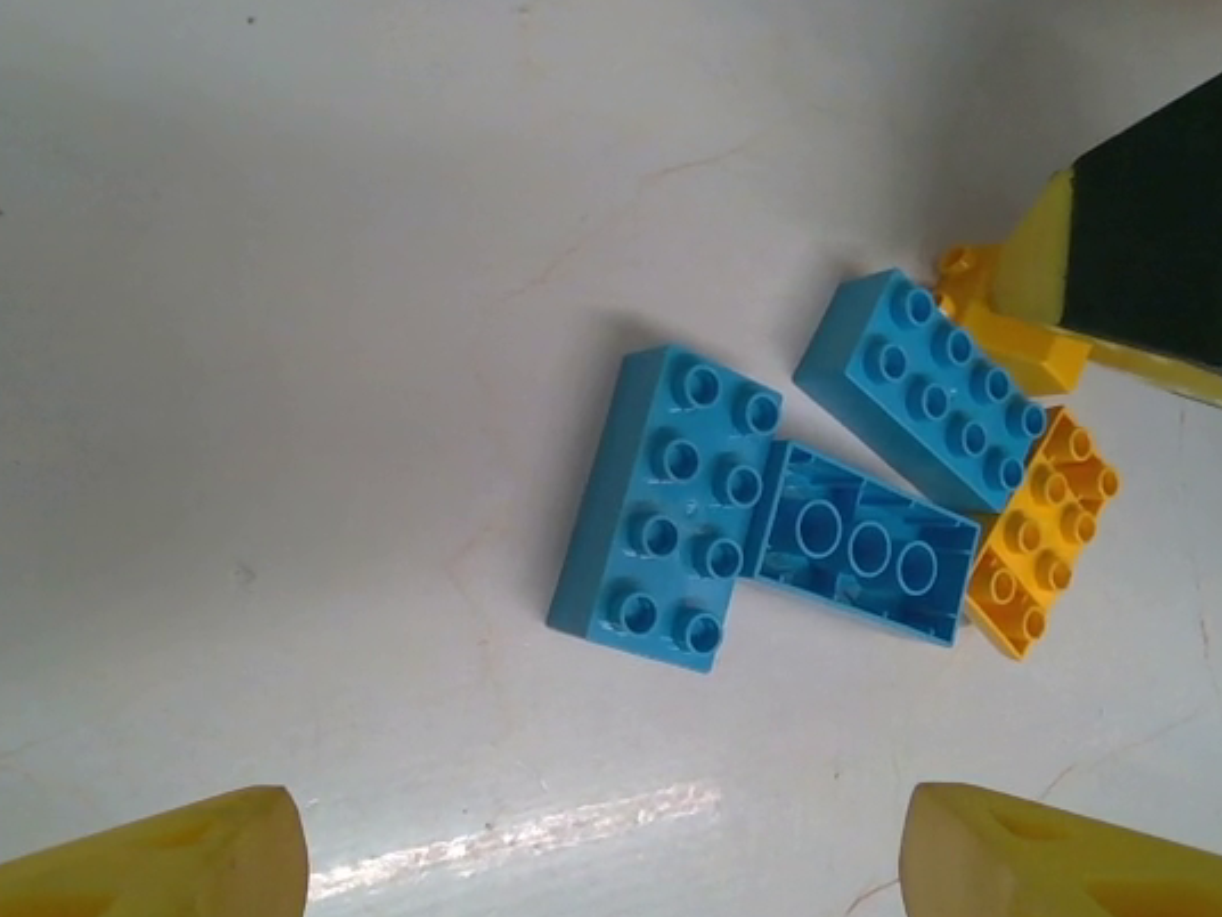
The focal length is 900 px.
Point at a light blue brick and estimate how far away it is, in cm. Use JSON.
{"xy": [901, 375], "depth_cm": 20.9}
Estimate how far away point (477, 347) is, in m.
0.19
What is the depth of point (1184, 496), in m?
0.30
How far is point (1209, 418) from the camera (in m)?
0.31
